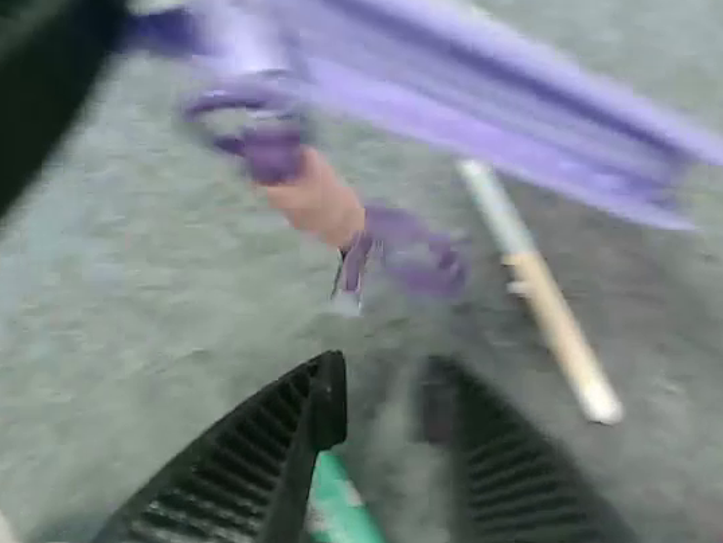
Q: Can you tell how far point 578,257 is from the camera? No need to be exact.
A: 0.27m
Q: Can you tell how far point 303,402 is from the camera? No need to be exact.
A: 0.12m
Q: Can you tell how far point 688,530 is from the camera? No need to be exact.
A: 0.22m
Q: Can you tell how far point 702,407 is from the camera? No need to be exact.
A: 0.24m
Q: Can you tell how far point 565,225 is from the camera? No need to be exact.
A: 0.28m
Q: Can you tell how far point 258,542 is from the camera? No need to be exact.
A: 0.08m
